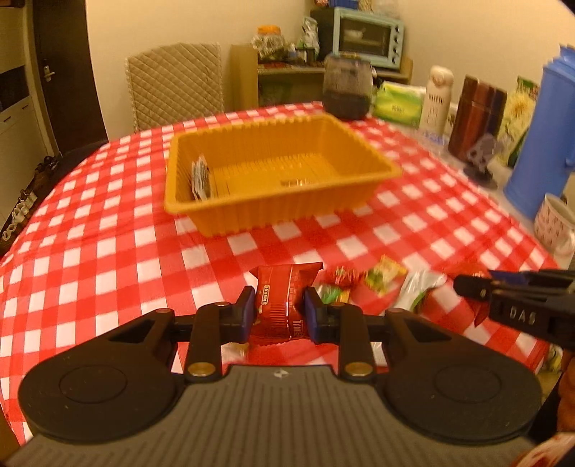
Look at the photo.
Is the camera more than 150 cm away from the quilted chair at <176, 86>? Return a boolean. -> False
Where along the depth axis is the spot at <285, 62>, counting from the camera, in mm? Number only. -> 1113
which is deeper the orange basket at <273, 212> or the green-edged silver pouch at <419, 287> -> orange basket
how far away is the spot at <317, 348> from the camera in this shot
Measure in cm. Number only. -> 20.7
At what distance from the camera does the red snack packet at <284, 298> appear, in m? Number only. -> 0.139
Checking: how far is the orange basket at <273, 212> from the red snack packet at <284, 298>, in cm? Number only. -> 17.2
